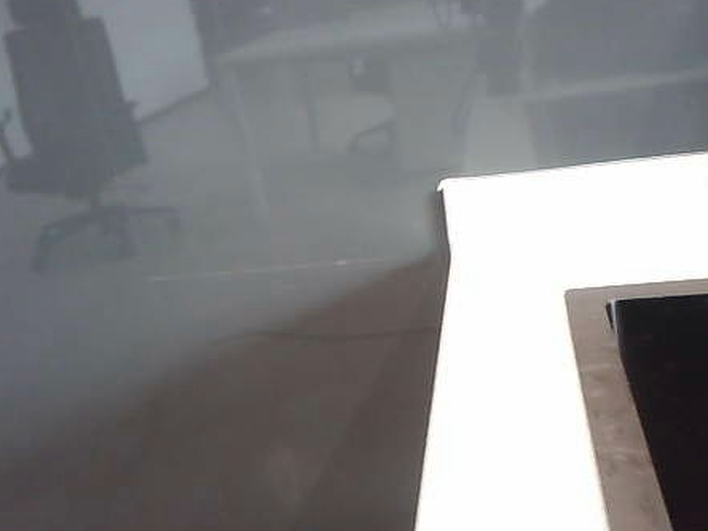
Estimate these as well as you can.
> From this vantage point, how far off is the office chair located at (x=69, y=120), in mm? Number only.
648
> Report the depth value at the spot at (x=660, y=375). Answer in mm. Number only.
486
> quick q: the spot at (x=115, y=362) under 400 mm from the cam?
no
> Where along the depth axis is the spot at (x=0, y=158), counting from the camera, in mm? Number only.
674
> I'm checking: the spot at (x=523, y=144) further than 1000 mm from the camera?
no
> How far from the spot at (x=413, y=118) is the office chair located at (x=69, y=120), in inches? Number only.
11.8
